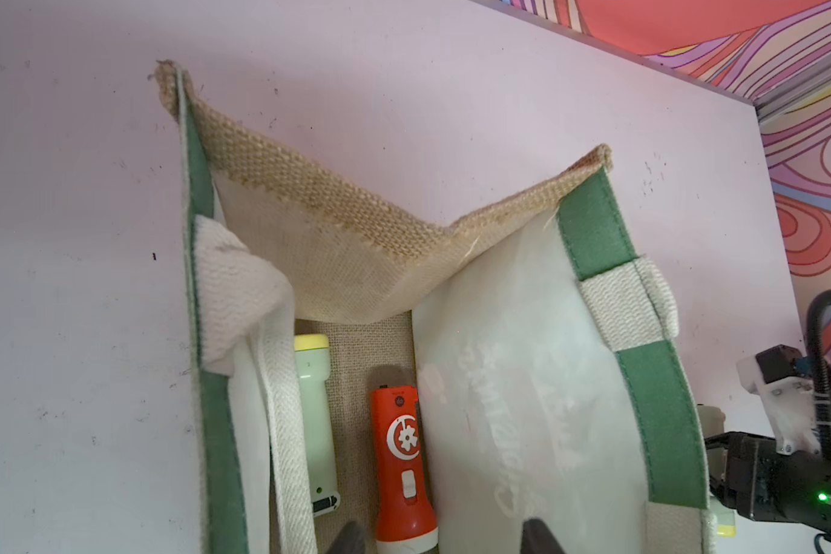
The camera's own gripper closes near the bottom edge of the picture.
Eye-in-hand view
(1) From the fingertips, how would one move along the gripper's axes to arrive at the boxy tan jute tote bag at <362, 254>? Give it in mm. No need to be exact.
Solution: left by 34 millimeters / up by 30 millimeters / forward by 108 millimeters
